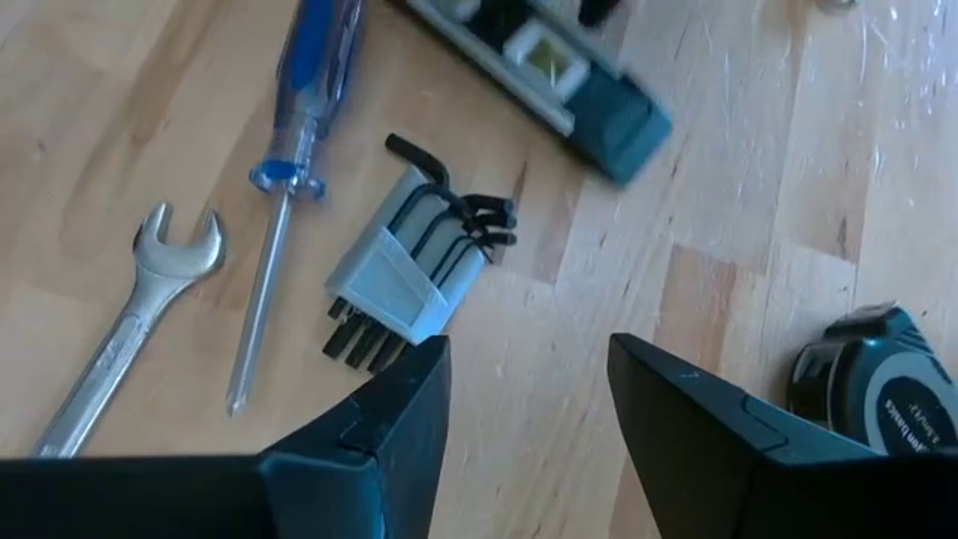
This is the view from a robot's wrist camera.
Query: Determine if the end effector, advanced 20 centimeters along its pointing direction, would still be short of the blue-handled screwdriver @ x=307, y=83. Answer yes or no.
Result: no
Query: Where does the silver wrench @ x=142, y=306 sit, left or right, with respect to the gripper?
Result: I'd say left.
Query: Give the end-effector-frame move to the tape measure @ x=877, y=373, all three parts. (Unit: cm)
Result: Move the gripper 12.5 centimeters to the right, 3.7 centimeters down and 4.9 centimeters forward.
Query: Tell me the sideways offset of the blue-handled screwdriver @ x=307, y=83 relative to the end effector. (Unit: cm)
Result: 7.5 centimeters to the left, roughly.
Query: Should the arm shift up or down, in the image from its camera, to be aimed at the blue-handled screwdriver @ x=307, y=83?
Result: Should be up.
